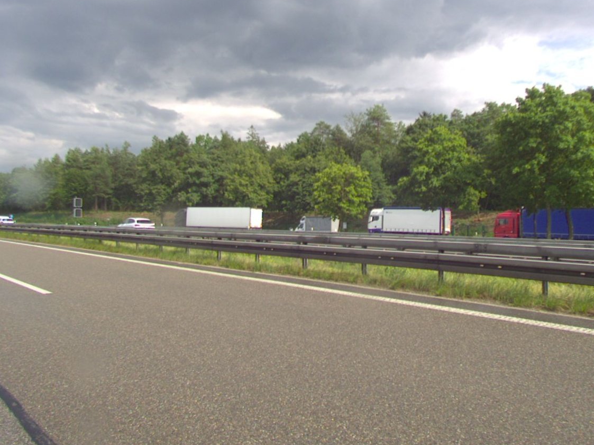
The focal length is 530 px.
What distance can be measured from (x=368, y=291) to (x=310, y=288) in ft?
3.88

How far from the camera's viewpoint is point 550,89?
35.1 m

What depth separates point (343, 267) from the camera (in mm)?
13872

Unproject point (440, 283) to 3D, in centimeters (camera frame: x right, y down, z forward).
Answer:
(260, 106, 944)

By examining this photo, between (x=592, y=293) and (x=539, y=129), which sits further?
(x=539, y=129)

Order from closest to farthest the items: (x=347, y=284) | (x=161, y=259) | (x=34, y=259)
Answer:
(x=347, y=284) → (x=161, y=259) → (x=34, y=259)

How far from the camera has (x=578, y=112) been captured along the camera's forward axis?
108 ft

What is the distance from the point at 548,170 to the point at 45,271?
34498 mm

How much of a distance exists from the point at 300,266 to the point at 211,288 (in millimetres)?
3738

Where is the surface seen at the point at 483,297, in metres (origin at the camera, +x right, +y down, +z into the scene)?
(3.08, 1.20, 8.62)

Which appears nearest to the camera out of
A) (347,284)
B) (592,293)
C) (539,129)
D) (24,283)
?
(592,293)

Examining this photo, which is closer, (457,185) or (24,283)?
(24,283)

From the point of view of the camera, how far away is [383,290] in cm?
988

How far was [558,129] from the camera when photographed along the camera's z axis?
108ft

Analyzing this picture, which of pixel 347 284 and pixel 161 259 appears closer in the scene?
pixel 347 284

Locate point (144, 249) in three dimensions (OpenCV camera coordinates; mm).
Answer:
(-6108, 1052, 21507)

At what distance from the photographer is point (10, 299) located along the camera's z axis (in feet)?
31.2

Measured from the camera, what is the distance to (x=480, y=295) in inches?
340

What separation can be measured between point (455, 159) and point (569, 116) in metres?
9.77

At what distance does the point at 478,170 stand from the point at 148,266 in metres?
31.7

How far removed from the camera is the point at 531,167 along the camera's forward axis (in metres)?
33.9

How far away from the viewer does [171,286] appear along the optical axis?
1099 cm

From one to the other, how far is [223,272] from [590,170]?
28002 millimetres
